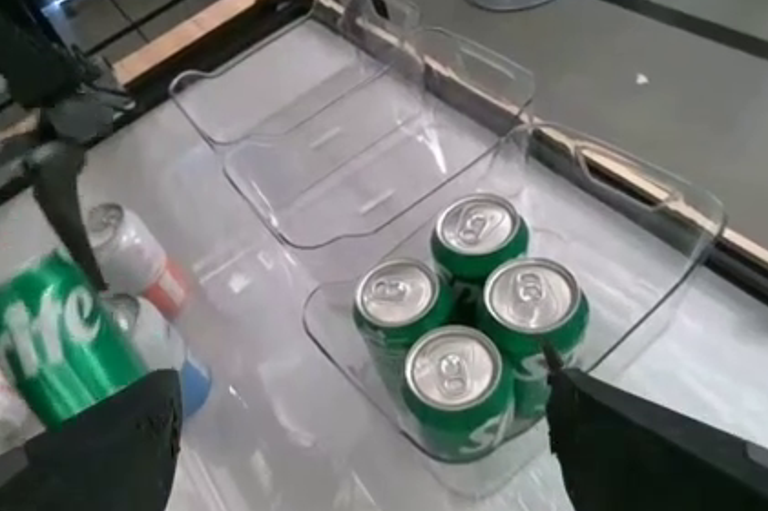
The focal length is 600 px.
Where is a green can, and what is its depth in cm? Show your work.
Location: (66, 354)
Opposite edges: (5, 372), (101, 305)
Size in pixels = sqrt((101 - 5)**2 + (372 - 305)**2) = 117 px
Physical size ~ 5.7 cm
Depth = focal length * physical size / size in pixels = 600 * 5.7 / 117 = 29.2 cm
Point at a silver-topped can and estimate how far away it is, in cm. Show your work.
Location: (535, 309)
Opposite edges: (501, 349), (588, 312)
Size in pixels = sqrt((588 - 501)**2 + (349 - 312)**2) = 95 px
Physical size ~ 5.4 cm
Depth = focal length * physical size / size in pixels = 600 * 5.4 / 95 = 34.1 cm
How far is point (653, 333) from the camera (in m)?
0.45
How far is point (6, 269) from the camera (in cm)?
73.3
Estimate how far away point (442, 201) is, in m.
0.59
